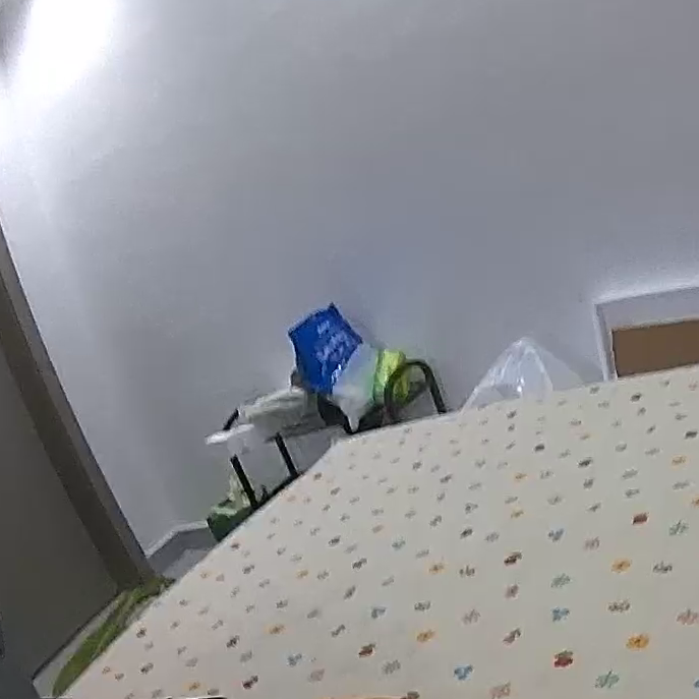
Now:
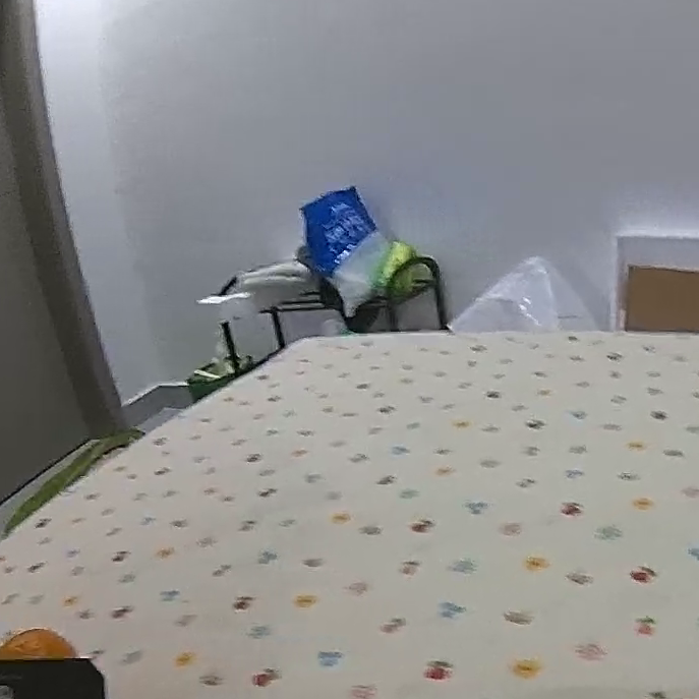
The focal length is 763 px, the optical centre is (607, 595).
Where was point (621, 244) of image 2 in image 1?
[600, 311]
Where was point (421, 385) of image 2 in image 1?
[471, 453]
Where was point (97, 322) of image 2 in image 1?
[106, 477]
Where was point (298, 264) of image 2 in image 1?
[294, 388]
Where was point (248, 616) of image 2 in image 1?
[375, 659]
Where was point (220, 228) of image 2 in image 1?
[210, 367]
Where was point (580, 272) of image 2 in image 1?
[565, 346]
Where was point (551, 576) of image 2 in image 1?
[638, 571]
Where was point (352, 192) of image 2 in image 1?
[333, 310]
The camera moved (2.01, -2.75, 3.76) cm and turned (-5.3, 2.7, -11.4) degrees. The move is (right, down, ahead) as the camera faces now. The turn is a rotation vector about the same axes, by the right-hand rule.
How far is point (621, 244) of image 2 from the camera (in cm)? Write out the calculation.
Match in image 1: (600, 311)
Lens distortion: too large to triangulate
Depth ≈ 148.5 cm
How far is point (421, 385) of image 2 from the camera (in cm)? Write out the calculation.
Match in image 1: (471, 453)
Lens distortion: too large to triangulate
Depth ≈ 38.3 cm
